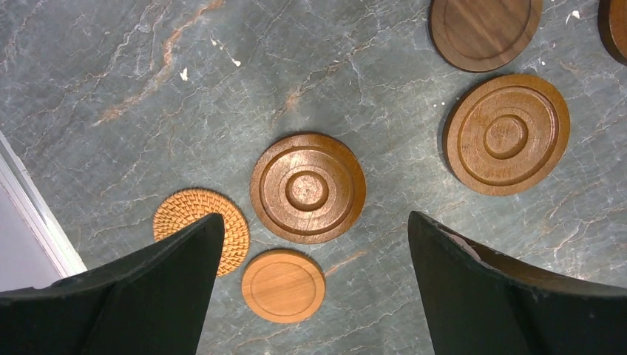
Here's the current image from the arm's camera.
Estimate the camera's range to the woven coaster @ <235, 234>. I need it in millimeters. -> 321 millimeters.
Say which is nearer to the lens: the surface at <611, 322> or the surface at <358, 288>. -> The surface at <611, 322>.
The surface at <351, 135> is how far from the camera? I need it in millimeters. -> 294 millimeters.
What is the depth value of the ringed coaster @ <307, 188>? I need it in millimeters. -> 306 millimeters.
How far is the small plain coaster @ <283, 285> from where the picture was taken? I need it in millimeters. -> 339 millimeters.
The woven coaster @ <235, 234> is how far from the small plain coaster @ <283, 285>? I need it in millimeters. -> 76 millimeters.
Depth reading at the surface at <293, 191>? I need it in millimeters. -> 306 millimeters.
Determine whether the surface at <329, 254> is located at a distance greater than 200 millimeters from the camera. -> Yes.
